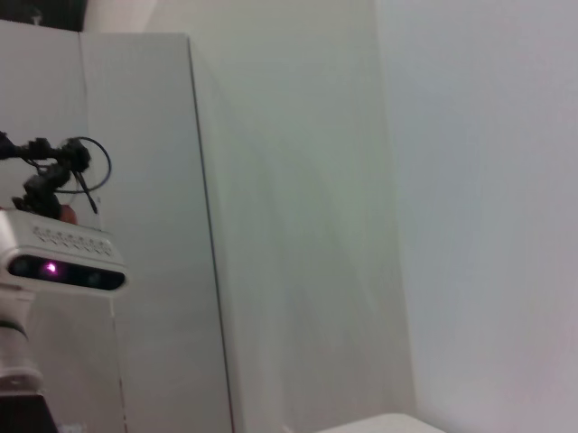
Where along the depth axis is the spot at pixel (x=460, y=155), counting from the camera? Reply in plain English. That's 62.7 cm.
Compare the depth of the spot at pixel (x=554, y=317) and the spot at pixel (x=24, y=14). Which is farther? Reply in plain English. I'd go with the spot at pixel (x=24, y=14).
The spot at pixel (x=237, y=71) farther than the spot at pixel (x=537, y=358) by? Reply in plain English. 85.7 cm behind.
